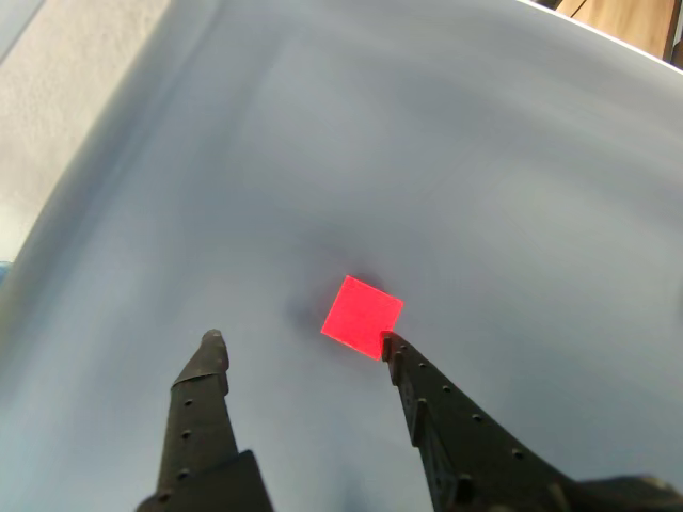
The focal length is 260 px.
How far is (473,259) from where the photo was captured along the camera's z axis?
0.168m

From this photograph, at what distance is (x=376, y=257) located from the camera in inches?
6.58

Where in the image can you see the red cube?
[363, 317]

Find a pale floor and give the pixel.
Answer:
(63, 96)

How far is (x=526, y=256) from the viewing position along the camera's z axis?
0.556 ft

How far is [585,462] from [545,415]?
0.036 m

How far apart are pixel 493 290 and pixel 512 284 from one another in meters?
0.013

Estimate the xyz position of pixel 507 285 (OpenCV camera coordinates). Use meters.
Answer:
(0.110, 0.019, 0.167)

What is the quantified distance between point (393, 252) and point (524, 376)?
109mm

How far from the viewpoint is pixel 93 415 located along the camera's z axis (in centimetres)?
15.2

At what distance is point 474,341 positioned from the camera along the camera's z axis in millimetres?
162

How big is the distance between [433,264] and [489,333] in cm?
5.4

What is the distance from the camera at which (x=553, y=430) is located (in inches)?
6.16

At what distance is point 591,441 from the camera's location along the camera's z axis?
15.6 cm

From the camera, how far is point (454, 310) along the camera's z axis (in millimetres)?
164

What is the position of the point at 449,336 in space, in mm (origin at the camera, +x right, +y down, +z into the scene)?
(71, 50, 162)
